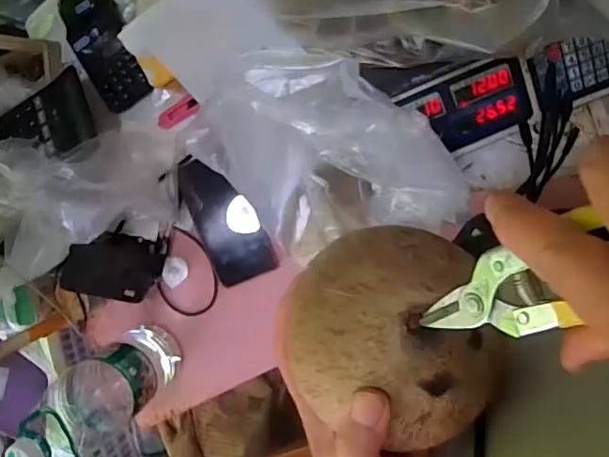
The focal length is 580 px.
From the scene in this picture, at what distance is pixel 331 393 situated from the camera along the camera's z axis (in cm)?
28.6

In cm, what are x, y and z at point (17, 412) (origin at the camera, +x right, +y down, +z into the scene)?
(-33.6, 20.1, 58.5)

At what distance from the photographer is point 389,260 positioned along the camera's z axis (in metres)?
0.294

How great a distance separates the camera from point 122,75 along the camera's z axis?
2.306ft

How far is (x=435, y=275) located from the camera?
287 mm

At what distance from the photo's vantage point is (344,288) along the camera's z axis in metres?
0.293

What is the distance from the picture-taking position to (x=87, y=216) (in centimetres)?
55.1

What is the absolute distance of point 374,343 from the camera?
0.274 meters

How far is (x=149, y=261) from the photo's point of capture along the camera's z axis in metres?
0.701

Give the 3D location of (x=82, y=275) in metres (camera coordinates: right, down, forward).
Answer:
(-0.261, 0.049, 0.644)

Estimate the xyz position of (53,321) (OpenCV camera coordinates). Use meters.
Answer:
(-0.310, 0.106, 0.658)

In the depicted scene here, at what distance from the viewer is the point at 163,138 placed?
70.5cm
